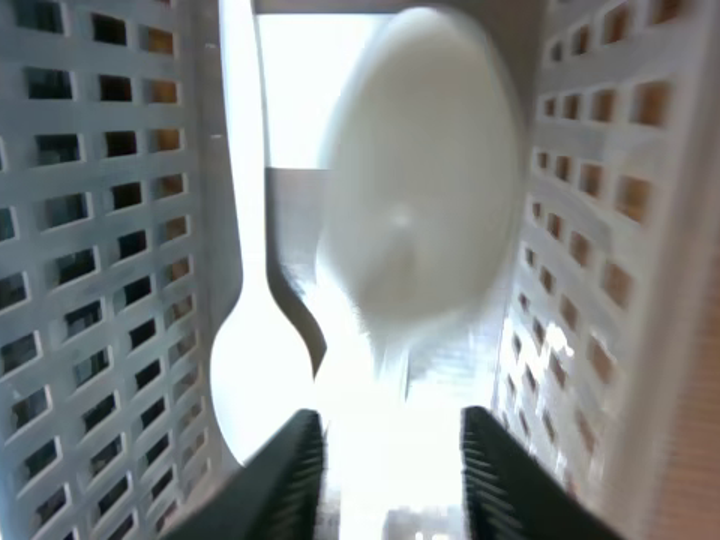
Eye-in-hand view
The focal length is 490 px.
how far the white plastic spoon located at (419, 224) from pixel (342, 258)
About 0.028 m
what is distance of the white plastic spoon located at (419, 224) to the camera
About 0.152 m
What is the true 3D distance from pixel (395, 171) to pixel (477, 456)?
About 0.091 m
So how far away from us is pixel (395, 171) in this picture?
About 0.148 m
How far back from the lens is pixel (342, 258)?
About 0.160 m
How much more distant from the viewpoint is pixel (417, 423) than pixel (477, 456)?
About 0.094 m
